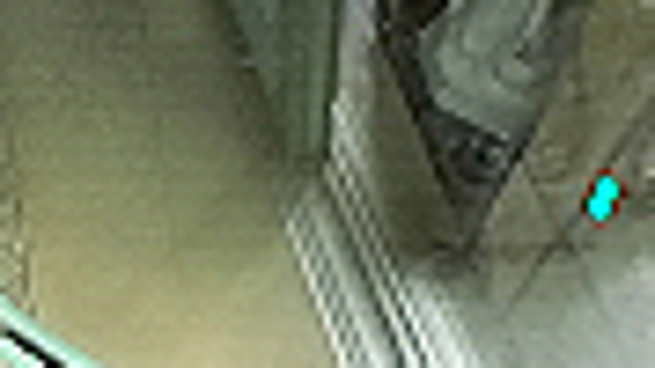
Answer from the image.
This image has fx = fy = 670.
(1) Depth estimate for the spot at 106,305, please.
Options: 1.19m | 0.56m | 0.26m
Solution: 1.19m
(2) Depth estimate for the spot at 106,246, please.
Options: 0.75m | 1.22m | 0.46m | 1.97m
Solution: 1.22m
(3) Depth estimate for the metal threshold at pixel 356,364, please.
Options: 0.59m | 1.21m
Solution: 1.21m
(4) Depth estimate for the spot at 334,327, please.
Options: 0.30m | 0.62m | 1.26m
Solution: 1.26m
